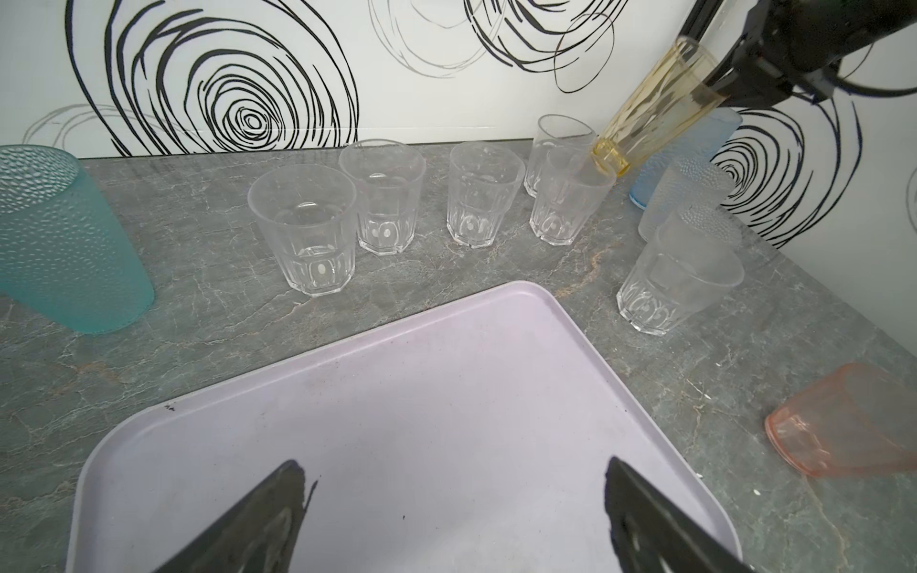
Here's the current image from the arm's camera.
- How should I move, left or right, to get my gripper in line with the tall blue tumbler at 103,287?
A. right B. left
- B. left
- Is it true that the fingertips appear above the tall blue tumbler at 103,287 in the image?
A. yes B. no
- B. no
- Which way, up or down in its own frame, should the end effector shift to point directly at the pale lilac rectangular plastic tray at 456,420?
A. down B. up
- A. down
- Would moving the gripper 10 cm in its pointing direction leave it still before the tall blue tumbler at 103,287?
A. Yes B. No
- A. Yes
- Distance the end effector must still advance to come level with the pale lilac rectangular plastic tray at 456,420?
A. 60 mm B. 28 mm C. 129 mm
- C. 129 mm
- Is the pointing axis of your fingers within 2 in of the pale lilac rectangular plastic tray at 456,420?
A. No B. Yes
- A. No
